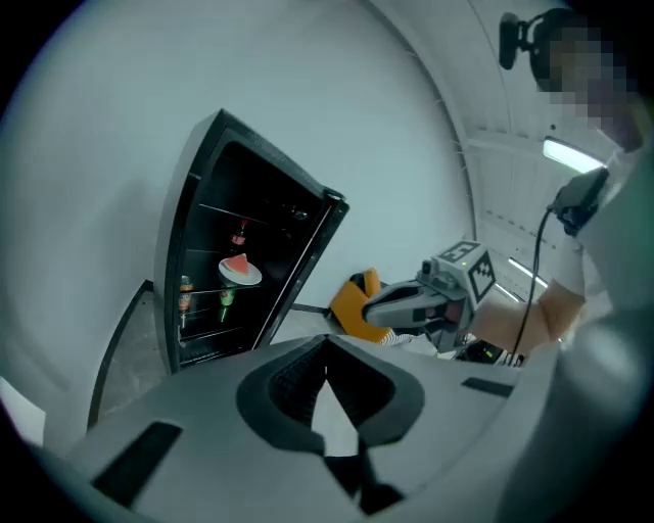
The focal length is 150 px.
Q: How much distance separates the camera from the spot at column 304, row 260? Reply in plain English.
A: The distance between the lens and the spot at column 304, row 260 is 0.513 m.
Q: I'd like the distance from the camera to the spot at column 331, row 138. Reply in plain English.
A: From the lens, the spot at column 331, row 138 is about 0.845 m away.
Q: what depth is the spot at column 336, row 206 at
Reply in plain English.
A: Relative to the camera, the spot at column 336, row 206 sits at a depth of 0.452 m.
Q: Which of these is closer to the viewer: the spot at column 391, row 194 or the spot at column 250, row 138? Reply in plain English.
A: Looking at the spot at column 391, row 194 and the spot at column 250, row 138, what sits nearer the lens is the spot at column 250, row 138.
